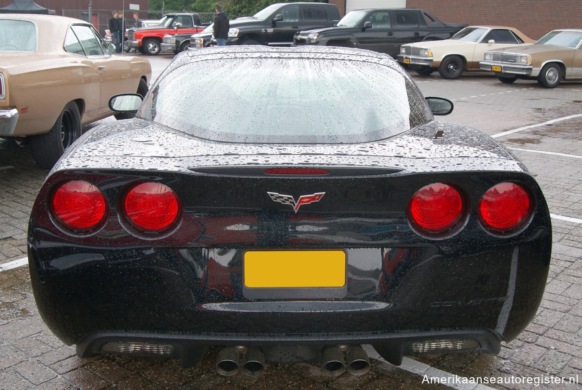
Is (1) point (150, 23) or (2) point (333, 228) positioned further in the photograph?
(1) point (150, 23)

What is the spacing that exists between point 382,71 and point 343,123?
69 centimetres

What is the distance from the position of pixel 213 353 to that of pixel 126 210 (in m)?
0.98

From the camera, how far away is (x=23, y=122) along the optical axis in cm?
539

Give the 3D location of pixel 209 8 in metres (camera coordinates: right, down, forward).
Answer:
(-10.68, -24.33, 77.38)

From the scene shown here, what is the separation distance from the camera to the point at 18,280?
3598mm

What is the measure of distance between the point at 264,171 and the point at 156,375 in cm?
115

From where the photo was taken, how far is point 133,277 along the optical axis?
2.04 metres

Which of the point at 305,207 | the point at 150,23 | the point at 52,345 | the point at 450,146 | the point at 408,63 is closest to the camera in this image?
the point at 305,207

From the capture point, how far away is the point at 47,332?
2943 millimetres

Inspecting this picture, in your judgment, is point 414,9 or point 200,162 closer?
point 200,162

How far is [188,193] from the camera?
201 cm

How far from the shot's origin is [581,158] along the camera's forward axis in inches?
295

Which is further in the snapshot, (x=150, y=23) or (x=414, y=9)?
(x=150, y=23)

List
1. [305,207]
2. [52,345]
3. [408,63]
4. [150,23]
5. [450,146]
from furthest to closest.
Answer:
[150,23], [408,63], [52,345], [450,146], [305,207]

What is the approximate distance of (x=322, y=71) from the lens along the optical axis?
3023mm

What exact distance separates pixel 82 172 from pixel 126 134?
527 mm

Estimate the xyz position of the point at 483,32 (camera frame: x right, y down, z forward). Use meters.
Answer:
(5.75, -4.85, 17.67)

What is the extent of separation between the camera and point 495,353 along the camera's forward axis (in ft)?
7.27

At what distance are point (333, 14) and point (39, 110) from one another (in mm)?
17644

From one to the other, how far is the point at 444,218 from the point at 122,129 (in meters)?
1.48

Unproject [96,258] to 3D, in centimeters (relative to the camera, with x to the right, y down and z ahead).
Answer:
(-67, 22, 205)

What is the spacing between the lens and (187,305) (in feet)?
6.70
